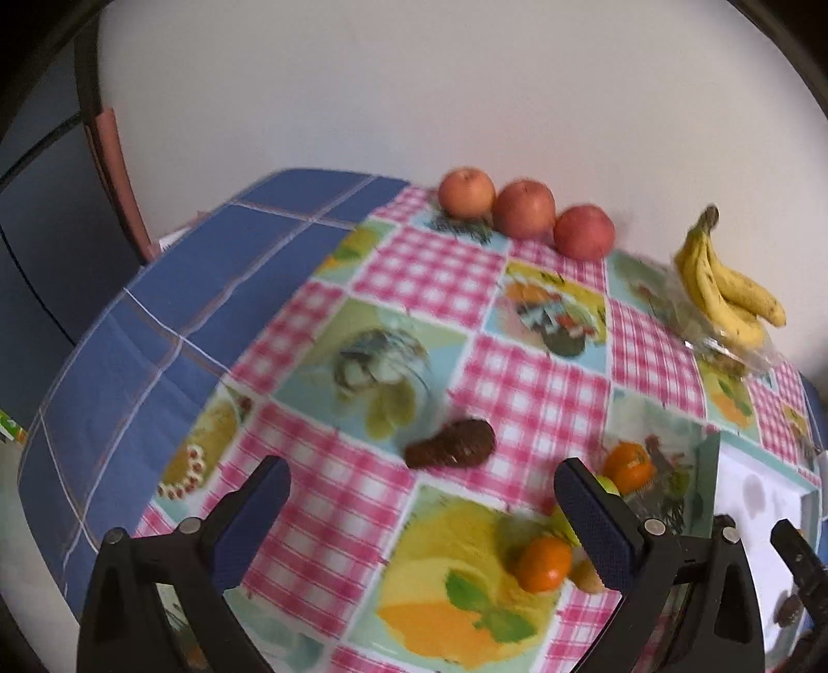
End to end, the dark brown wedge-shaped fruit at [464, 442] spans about 2.0 inches.
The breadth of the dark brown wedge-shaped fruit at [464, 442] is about 1.0 inches.
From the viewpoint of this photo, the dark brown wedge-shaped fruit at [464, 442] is 7.0 inches away.
